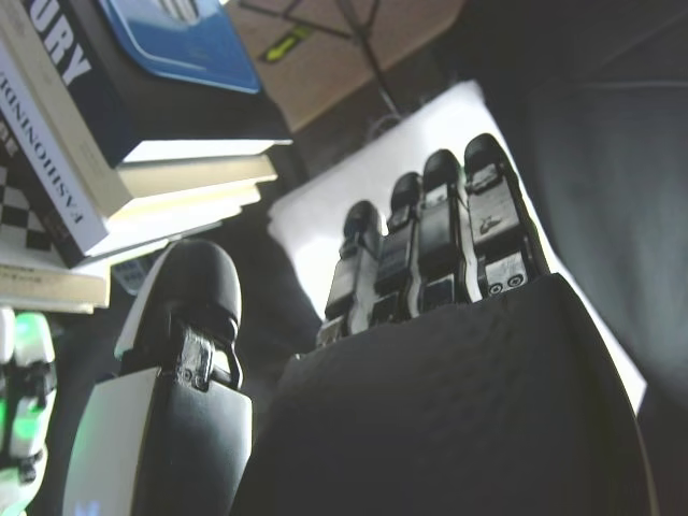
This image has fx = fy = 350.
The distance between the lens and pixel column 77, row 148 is 223mm.
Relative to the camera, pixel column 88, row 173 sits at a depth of 227mm.
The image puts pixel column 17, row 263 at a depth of 240mm.
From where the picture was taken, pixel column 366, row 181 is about 824mm away.
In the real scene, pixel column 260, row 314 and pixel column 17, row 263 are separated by 911mm, point to point.
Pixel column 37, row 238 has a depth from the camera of 253mm.
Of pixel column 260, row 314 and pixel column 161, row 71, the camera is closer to pixel column 161, row 71.
